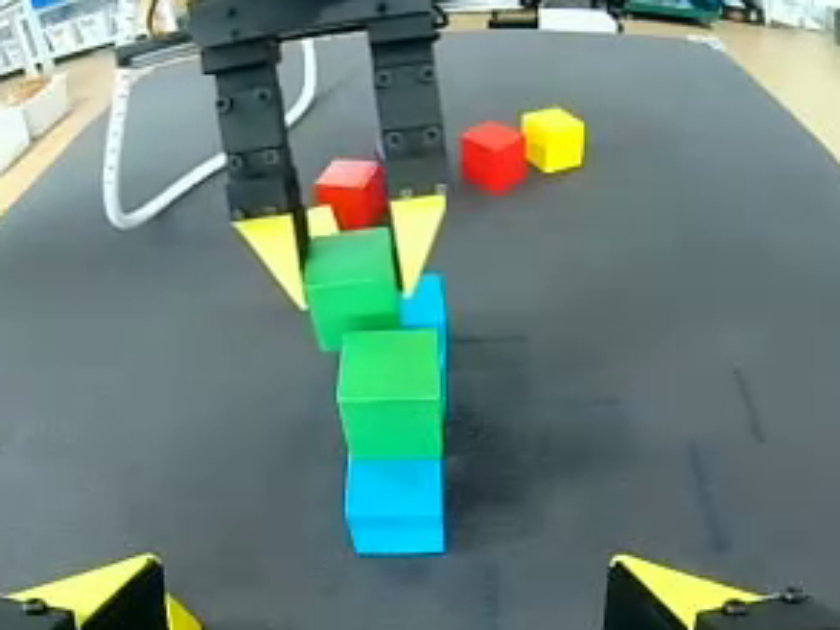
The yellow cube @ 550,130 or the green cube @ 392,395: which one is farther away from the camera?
yellow cube
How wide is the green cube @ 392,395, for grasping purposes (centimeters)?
3.0
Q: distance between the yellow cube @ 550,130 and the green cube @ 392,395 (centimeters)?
25.1
